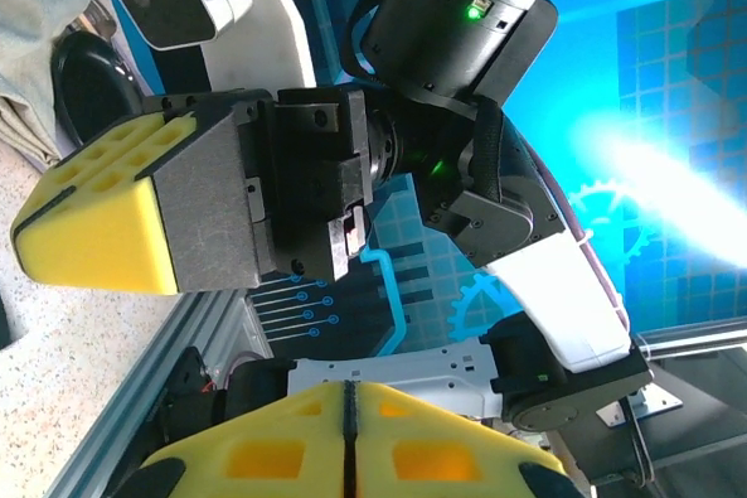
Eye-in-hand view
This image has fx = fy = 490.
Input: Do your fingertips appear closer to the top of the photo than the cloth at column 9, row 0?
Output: No.
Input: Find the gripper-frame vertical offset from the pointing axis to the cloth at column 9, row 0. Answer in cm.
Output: It's 5.9cm up.
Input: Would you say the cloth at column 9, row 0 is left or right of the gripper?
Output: For the cloth at column 9, row 0, it's left.
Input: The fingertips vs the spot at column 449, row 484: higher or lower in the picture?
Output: The fingertips are higher in the picture.
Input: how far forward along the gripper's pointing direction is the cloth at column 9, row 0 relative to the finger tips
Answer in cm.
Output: Something like 32.3cm.
